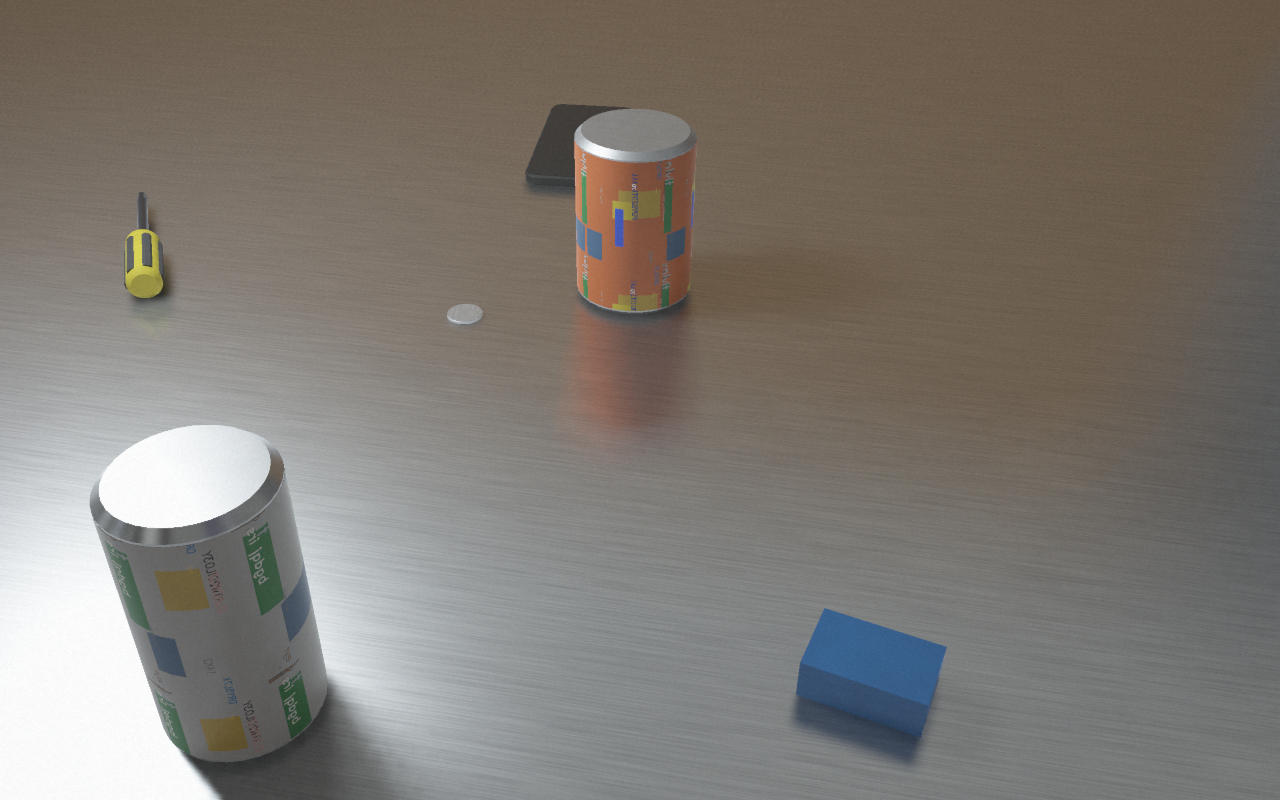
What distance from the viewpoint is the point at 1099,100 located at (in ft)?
3.472

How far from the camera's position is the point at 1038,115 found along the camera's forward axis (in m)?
1.027

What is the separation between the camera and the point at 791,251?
81.7cm

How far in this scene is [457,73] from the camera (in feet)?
3.575

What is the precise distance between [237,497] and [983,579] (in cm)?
33.9

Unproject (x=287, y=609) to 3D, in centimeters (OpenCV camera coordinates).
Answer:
(-13.1, 7.8, 43.9)

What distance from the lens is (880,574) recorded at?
55.6 cm

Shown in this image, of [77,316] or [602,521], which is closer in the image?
[602,521]

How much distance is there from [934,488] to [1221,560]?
0.453 ft

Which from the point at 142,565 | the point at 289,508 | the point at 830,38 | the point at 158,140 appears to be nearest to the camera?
the point at 142,565

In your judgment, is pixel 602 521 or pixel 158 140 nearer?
pixel 602 521

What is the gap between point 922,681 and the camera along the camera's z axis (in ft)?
1.566

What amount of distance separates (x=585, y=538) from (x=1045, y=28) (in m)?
0.909

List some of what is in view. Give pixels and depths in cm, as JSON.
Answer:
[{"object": "screwdriver", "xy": [143, 256], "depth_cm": 75.0}, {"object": "can", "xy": [213, 588], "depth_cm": 40.8}]

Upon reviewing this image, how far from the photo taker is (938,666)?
1.588ft

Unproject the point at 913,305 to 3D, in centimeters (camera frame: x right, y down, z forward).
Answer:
(17.6, -6.1, 75.9)

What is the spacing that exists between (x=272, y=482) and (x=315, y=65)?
784mm

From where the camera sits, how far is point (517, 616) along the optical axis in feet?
1.740
